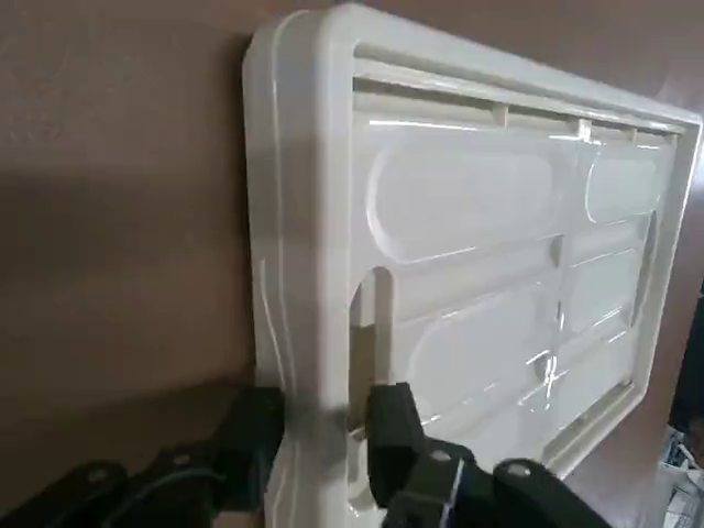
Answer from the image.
the spot at pixel 659,407 z-depth:
0.686 m
the spot at pixel 464,436/the spot at pixel 36,222 farther from lens:
the spot at pixel 464,436
depth of the spot at pixel 61,23:
0.116 m
the spot at pixel 274,380 z-depth:
0.157 m
the spot at pixel 422,365 depth value:
0.202 m
camera depth of the spot at pixel 106,74:
0.125 m
distance the spot at pixel 422,365 to the spot at pixel 464,436:
0.068 m
